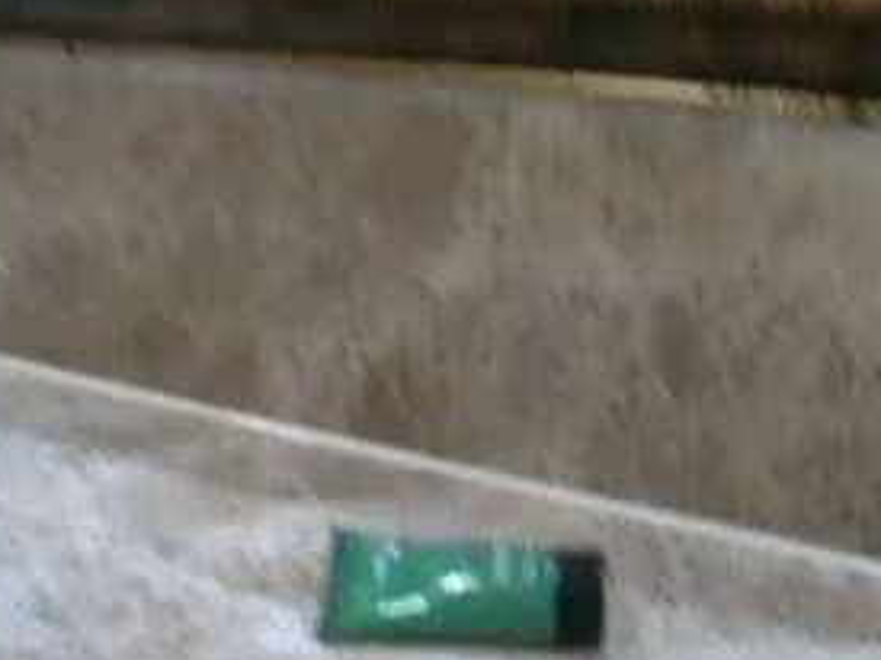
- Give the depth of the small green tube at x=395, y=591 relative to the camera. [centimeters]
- Close to 37 cm.
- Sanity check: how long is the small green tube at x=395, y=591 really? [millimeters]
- Probably 96 mm.
